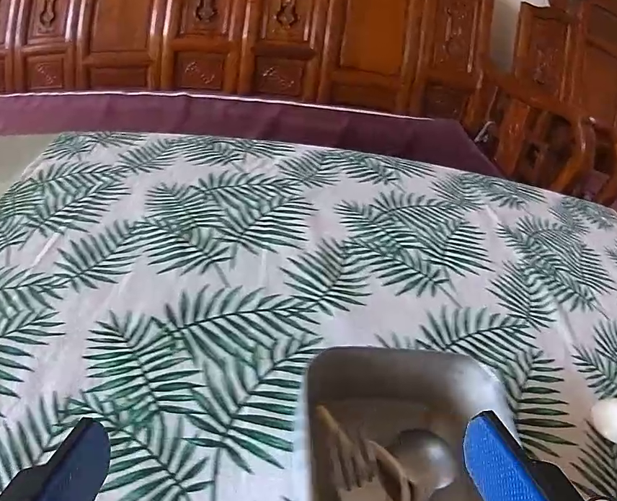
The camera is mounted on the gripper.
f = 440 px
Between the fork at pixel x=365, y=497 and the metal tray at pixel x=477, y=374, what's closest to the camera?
fork
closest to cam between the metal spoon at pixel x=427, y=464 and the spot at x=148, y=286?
metal spoon at pixel x=427, y=464
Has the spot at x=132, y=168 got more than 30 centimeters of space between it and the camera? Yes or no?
yes
